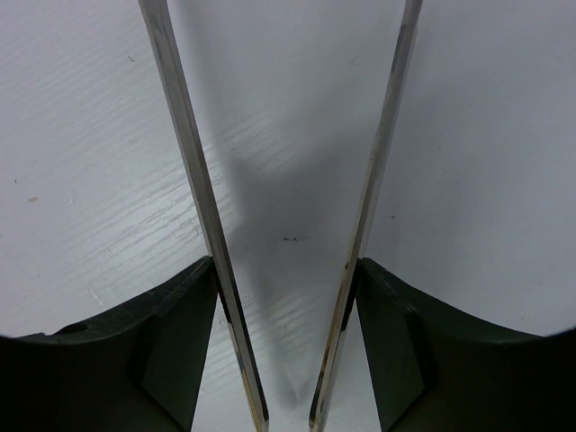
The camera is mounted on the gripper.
I'd like to know the distance between pixel x=340, y=150 and pixel x=336, y=418.
Options: 13.7 cm | 8.3 cm
=> 13.7 cm
From where this photo was taken, how far away is pixel x=552, y=291?
Options: 16.7 cm | 35.0 cm | 73.2 cm | 153.2 cm
=> 16.7 cm
Please determine whether pixel x=336, y=418 is closer to the camera than pixel x=94, y=14.
Options: Yes | No
=> No
